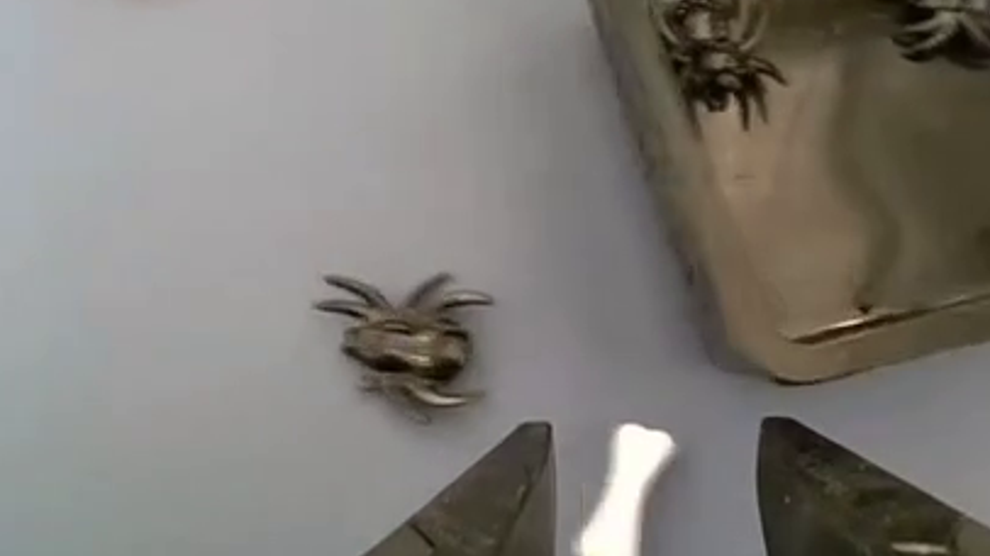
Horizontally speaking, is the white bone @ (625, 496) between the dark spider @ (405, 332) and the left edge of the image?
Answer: no
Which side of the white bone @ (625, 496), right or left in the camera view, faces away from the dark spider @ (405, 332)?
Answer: right
